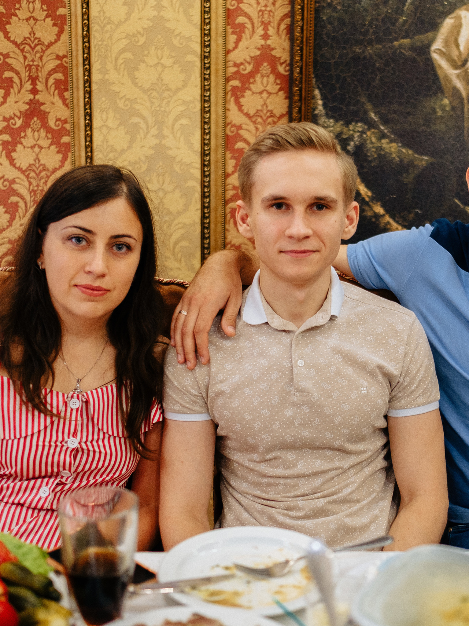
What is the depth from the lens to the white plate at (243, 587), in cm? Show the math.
Edges: (157, 576), (311, 576)
True span across the line of sight ≈ 20.2 cm
Apparent span = 311 − 157 = 154 px
Focal length ≈ 910 px
Depth = focal length × true span ÷ apparent span = 910 × 20.2 ÷ 154 = 119.4 cm
